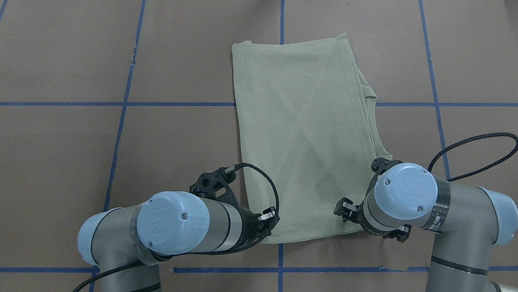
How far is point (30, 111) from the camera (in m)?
0.888
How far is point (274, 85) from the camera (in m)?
0.905
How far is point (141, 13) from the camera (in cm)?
99.2
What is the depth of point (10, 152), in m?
0.848
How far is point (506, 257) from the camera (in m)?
0.772
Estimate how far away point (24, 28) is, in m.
0.979
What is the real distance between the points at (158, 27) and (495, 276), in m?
1.040
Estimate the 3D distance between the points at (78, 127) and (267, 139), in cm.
46.9
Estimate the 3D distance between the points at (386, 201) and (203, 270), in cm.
46.4
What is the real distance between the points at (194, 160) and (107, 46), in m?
0.418
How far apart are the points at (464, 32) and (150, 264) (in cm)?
97.4
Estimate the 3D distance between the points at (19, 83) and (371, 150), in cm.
91.7
